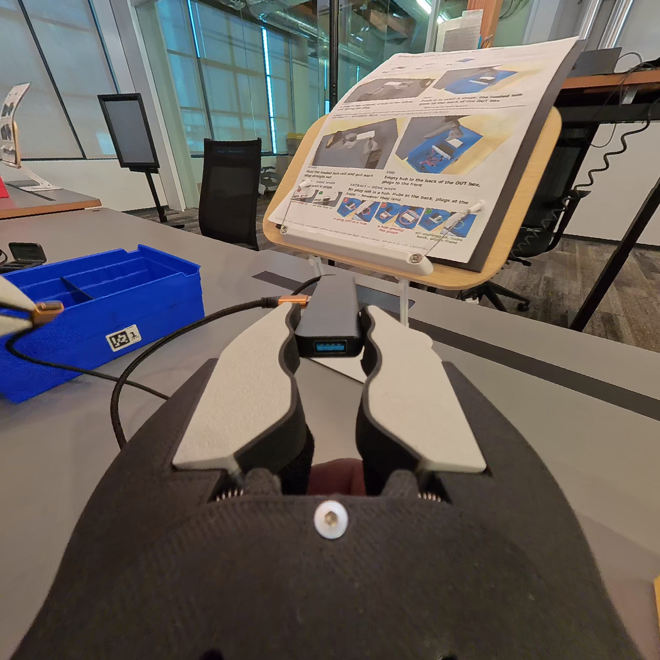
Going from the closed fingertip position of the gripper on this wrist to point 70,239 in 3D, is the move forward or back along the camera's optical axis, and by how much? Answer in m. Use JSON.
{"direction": "forward", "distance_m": 0.824}

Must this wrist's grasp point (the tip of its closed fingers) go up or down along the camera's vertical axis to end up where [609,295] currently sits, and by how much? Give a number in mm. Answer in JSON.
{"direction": "up", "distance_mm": 263}

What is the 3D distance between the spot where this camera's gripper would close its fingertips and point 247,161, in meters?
1.339

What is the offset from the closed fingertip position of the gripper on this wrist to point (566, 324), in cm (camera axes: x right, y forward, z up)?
(155.9, 168.1, 2.5)

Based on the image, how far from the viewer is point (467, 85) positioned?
35.7 cm

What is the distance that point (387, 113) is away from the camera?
1.266 feet

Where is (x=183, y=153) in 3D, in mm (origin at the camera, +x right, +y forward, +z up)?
(-2387, 4498, 2862)

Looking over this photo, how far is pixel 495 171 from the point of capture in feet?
0.978

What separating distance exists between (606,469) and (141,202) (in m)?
5.740

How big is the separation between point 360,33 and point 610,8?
2734 millimetres

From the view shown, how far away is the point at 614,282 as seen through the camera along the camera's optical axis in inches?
95.28

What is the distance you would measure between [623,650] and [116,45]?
5994 millimetres

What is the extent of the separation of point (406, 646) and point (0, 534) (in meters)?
0.369

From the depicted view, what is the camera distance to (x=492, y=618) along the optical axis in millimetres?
39

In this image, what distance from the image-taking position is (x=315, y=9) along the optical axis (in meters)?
4.242

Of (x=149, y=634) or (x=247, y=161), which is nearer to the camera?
(x=149, y=634)

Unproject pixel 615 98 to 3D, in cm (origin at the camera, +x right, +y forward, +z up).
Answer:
(114.0, 110.6, 92.3)

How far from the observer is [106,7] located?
348.5cm

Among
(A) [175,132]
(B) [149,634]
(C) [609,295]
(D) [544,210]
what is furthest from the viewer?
(A) [175,132]

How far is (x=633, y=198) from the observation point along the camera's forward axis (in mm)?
3029

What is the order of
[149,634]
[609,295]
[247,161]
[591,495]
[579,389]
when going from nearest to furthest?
[149,634]
[591,495]
[579,389]
[247,161]
[609,295]

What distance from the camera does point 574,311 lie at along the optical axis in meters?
1.968

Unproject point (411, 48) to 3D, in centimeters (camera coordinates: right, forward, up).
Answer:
(102.7, 349.8, 355.5)

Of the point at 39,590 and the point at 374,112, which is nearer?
the point at 39,590

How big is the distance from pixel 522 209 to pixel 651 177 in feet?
14.277

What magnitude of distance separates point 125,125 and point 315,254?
1.744m

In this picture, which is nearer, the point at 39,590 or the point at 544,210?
the point at 39,590
